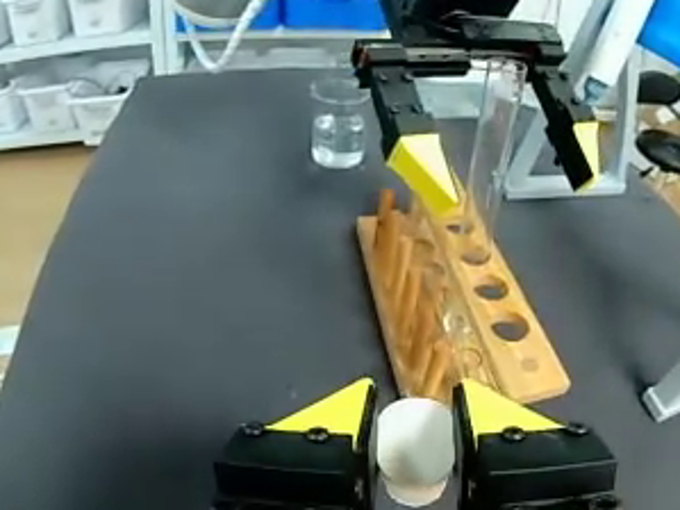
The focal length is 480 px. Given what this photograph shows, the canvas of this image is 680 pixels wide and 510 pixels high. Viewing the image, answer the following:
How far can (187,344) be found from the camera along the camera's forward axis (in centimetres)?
33.9

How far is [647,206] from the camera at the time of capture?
48.6 centimetres

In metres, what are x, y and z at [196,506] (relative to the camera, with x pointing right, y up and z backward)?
(-0.089, -0.148, -0.248)

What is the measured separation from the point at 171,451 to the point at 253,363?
0.289ft

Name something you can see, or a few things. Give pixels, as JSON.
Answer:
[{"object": "rack", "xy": [453, 297]}, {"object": "glass beaker", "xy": [340, 121]}, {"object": "small white stopper", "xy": [412, 451]}]

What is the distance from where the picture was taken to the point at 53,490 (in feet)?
0.79

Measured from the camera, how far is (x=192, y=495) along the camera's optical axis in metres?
0.25

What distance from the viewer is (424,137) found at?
0.22 m

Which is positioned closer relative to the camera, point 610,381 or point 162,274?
point 610,381

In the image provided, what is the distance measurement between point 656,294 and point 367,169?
33.2 cm

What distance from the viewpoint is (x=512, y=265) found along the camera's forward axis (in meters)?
0.41

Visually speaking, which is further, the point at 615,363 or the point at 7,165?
the point at 7,165

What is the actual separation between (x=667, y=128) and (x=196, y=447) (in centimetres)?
244.3

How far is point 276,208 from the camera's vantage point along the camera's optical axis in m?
0.47

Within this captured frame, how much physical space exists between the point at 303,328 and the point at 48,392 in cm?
20.3

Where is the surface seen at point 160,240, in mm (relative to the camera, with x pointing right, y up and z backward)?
(-168, 11, -425)

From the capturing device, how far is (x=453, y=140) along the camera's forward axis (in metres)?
0.59

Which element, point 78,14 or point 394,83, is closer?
point 394,83
